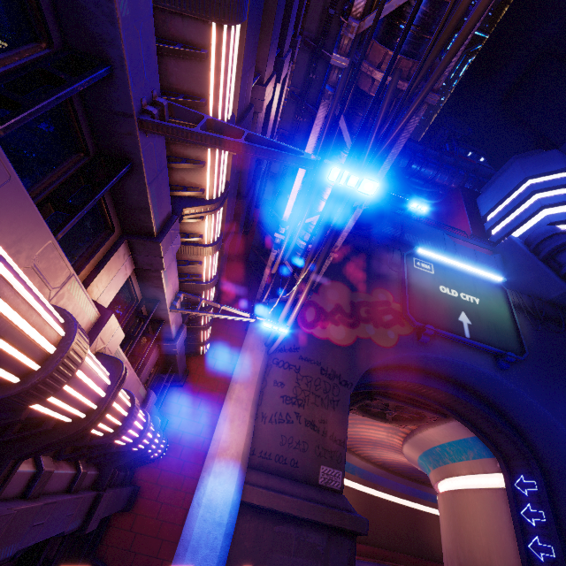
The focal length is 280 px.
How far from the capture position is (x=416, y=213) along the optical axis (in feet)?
138

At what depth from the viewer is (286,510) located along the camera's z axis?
9664 millimetres

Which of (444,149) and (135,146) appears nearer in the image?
(135,146)

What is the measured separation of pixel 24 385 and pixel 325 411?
12.0 meters

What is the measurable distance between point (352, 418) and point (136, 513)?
23072 millimetres

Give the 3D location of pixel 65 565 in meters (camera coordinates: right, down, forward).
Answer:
(-5.78, 7.53, 7.54)

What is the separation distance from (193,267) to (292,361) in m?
7.21

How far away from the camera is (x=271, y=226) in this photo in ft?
50.4

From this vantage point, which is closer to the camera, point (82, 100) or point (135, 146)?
point (82, 100)

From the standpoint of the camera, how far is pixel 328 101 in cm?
584

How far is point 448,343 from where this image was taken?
1634 cm

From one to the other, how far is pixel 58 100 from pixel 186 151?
302 cm

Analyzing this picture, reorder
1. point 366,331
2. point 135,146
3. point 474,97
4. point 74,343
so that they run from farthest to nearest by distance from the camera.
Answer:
point 474,97, point 366,331, point 135,146, point 74,343

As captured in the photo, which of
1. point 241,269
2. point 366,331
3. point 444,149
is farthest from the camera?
point 444,149

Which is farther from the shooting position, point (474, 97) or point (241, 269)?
point (474, 97)

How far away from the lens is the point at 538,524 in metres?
15.7

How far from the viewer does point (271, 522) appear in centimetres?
962

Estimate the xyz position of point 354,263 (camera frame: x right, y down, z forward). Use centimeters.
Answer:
(454, -127, 1805)

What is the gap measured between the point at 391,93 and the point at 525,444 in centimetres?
2142

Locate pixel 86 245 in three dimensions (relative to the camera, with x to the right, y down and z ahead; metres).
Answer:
(-3.11, -0.59, 4.47)

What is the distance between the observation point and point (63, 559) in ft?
24.8

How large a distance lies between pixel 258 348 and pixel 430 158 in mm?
40206

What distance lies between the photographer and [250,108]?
8633 mm
